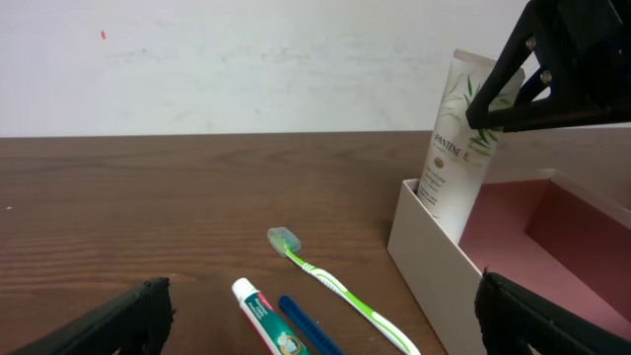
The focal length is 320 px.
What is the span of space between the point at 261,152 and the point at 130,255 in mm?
270

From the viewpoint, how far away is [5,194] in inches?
15.98

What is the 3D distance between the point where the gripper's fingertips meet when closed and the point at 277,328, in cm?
17.4

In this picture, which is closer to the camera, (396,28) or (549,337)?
(549,337)

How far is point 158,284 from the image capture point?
0.286 feet

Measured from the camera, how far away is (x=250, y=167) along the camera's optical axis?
19.86 inches

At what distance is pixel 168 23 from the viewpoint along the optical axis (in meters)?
0.495

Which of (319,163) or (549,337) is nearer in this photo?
(549,337)

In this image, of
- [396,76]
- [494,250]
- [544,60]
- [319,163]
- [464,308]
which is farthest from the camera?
[396,76]

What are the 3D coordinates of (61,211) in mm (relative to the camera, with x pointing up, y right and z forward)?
(-40, -311, 383)

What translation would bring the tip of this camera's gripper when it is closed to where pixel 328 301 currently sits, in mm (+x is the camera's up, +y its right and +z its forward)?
(-79, 11, 199)

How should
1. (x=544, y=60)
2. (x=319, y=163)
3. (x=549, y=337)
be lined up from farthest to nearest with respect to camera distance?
1. (x=319, y=163)
2. (x=544, y=60)
3. (x=549, y=337)

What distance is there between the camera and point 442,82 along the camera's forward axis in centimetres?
62.5

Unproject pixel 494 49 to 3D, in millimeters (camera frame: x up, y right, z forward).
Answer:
(247, 337, 608)

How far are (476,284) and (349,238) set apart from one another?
17.6cm

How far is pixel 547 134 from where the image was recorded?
69.8 centimetres

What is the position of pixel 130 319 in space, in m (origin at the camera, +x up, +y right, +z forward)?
(-0.033, -0.044, 0.074)

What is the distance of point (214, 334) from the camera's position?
260 mm

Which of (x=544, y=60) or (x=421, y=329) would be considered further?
(x=421, y=329)

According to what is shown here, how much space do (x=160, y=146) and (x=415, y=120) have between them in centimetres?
49.0

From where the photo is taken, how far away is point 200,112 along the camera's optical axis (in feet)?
1.892

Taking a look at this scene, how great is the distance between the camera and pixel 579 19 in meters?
0.140

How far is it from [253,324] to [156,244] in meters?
0.160

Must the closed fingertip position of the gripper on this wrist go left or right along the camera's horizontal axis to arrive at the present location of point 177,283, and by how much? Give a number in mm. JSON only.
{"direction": "left", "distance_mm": 132}

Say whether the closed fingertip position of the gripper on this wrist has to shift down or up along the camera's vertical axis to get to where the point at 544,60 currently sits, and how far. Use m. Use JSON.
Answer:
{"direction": "up", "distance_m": 0.093}

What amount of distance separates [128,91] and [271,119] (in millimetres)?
245

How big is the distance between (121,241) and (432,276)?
320 mm
